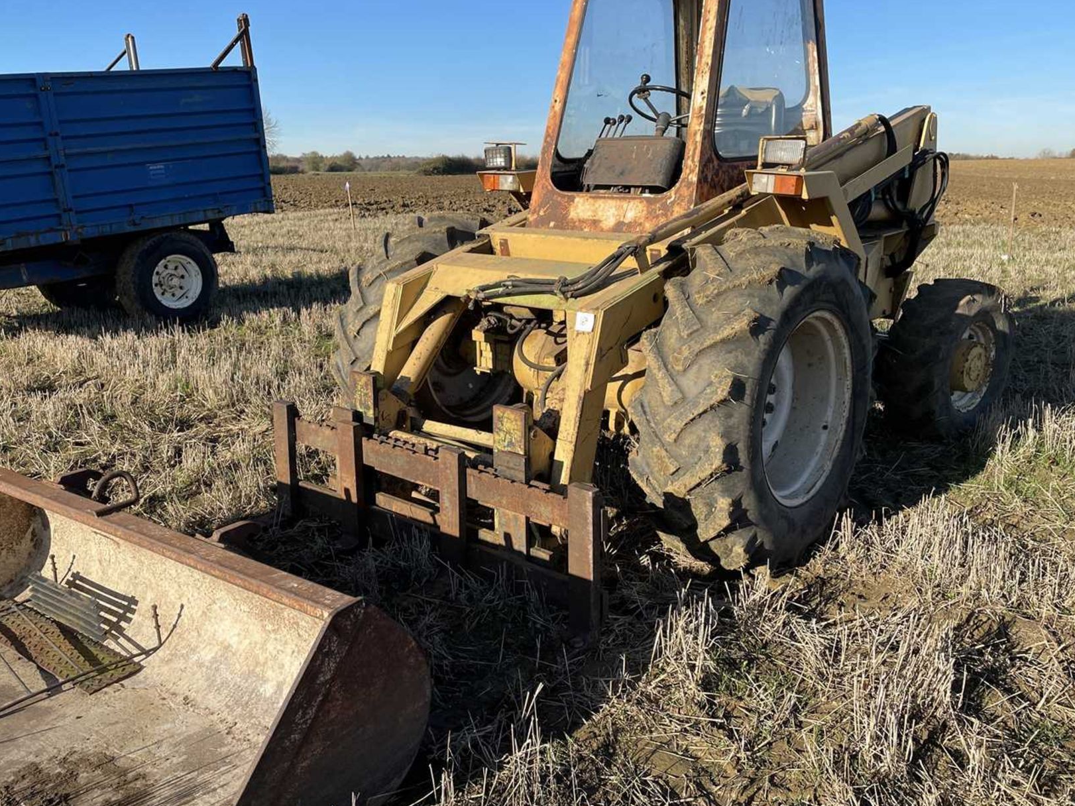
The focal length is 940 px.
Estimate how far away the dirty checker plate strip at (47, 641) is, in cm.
337.7
